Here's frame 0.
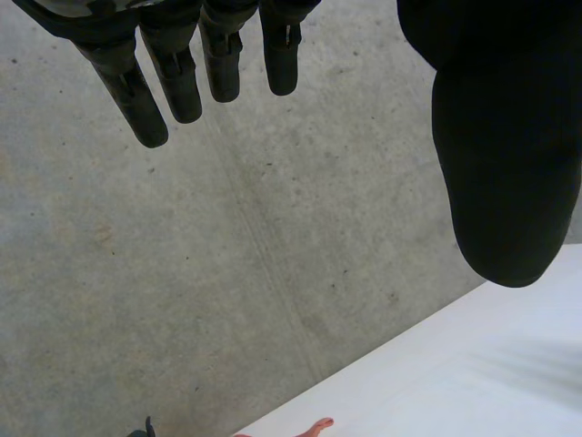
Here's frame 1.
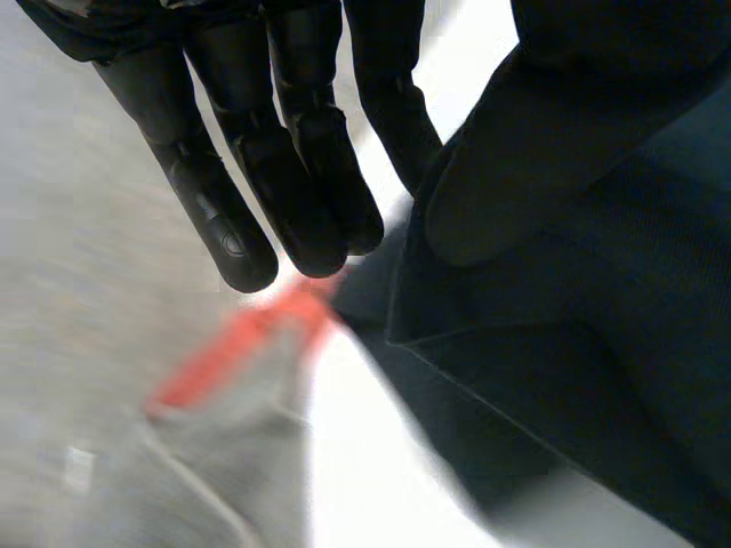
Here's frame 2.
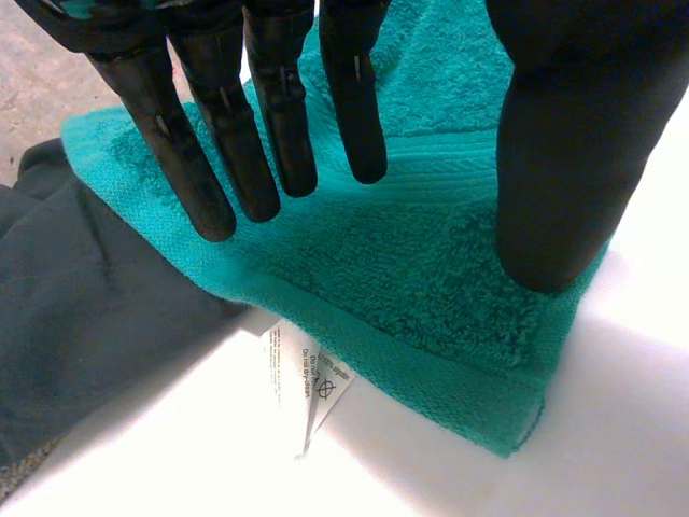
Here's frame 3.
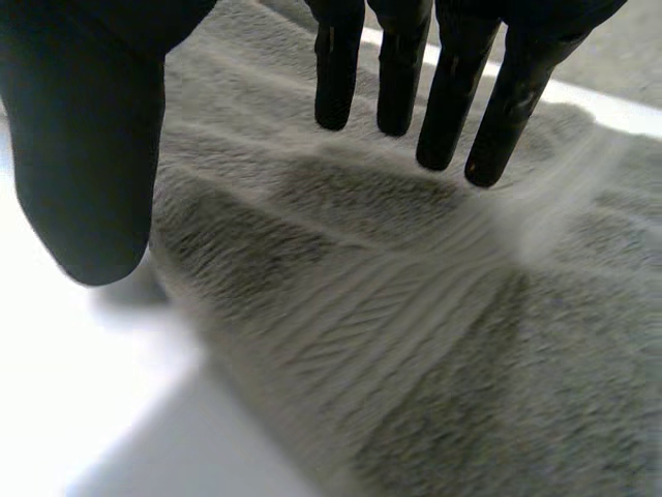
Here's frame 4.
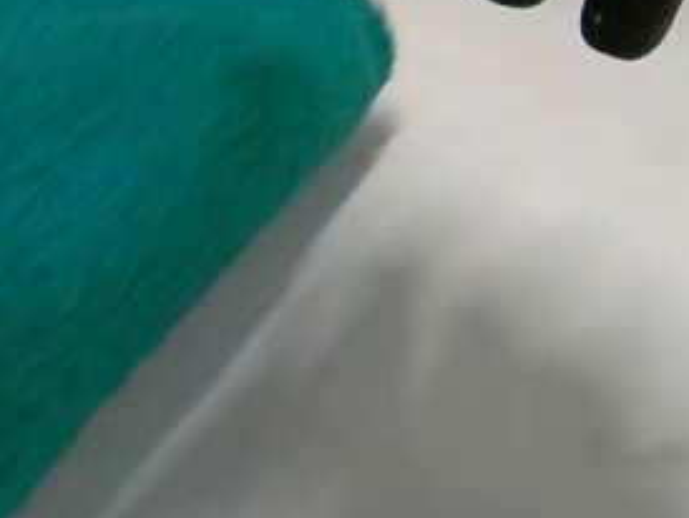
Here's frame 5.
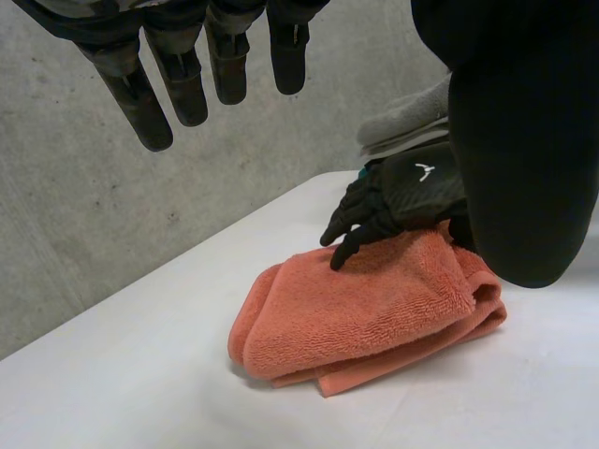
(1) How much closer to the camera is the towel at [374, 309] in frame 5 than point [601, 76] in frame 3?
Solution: 10 in
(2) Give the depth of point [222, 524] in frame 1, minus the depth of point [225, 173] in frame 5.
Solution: -19 in
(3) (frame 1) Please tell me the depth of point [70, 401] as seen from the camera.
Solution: 23 in
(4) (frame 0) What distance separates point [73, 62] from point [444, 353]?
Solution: 32 in
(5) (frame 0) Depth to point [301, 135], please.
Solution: 29 in
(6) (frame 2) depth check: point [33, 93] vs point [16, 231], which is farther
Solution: point [33, 93]
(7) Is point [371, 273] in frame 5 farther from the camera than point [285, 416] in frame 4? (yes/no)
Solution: yes
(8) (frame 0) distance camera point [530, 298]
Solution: 25 in
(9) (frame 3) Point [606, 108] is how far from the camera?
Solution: 18 in
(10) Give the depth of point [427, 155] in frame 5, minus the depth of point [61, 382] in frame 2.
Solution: 7 in
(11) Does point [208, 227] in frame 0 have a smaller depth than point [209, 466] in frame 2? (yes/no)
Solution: no
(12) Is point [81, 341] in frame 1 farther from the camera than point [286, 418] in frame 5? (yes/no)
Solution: yes
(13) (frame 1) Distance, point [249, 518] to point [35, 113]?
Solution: 21 in
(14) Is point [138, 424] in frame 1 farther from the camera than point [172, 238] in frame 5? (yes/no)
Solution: no
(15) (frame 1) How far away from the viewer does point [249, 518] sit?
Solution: 12 in
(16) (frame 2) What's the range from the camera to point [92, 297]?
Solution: 7 in
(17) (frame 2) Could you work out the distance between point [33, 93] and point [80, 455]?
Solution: 21 in
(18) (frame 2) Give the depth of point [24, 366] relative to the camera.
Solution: 6 in
